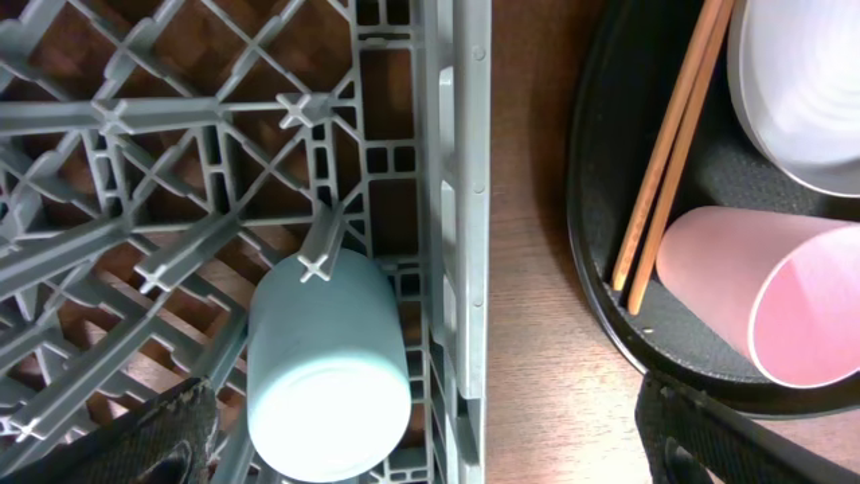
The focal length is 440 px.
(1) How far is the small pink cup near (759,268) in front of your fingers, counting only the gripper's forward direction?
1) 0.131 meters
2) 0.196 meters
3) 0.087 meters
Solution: 3)
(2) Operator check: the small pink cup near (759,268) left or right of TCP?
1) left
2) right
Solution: 2)
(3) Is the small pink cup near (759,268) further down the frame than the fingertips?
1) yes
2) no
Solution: 2)
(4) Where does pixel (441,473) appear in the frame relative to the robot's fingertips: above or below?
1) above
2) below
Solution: 2)
